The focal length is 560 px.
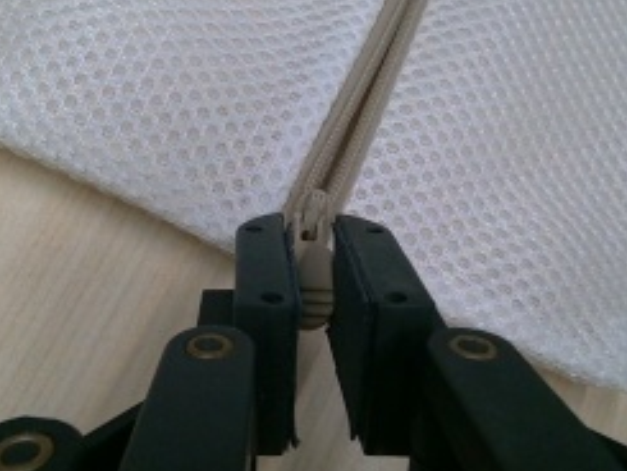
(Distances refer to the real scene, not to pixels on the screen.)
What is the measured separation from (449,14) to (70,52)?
0.329 ft

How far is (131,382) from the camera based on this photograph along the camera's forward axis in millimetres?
113

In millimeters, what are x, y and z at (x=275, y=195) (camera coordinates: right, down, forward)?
(-9, -9, 123)

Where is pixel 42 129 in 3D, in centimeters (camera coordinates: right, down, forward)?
(-6.3, -2.5, 12.6)

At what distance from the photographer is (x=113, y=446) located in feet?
0.213

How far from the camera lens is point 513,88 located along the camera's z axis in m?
0.154

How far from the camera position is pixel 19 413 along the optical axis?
0.106 m

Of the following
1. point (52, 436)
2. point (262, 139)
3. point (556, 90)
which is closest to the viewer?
point (52, 436)

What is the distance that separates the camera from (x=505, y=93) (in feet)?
0.502

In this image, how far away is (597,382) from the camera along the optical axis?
0.131m

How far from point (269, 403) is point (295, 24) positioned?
10.7cm

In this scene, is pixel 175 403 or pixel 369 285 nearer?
pixel 175 403

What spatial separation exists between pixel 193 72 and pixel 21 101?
0.135 feet

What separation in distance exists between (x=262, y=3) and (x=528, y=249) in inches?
3.68

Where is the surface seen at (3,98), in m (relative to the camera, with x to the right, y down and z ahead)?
(-0.073, -0.032, 0.127)

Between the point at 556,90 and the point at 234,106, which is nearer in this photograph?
the point at 234,106

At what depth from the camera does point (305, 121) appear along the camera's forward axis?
14.0 cm

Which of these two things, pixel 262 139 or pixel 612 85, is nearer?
pixel 262 139

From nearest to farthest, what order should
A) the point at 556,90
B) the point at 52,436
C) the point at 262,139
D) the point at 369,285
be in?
the point at 52,436, the point at 369,285, the point at 262,139, the point at 556,90

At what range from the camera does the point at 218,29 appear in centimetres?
14.4

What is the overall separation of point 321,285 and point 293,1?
0.088 metres

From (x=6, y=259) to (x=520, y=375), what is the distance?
4.10 inches

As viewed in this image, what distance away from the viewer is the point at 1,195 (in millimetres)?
120
